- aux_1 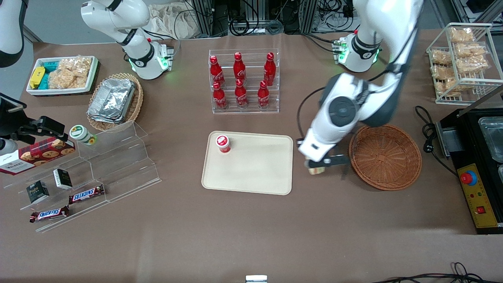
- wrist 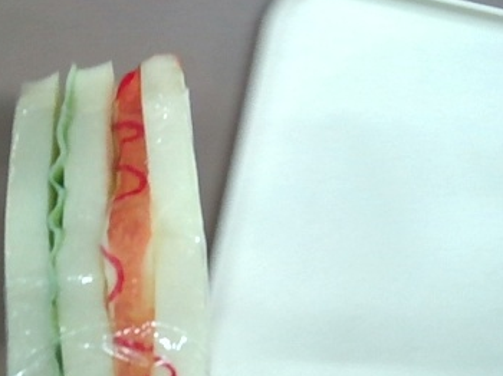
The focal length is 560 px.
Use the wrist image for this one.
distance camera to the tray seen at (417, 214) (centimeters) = 33.4
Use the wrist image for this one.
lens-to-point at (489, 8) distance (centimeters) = 31.4
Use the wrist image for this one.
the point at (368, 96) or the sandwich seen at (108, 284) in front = sandwich seen at (108, 284)
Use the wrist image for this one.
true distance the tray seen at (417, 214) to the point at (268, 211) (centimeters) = 8.7
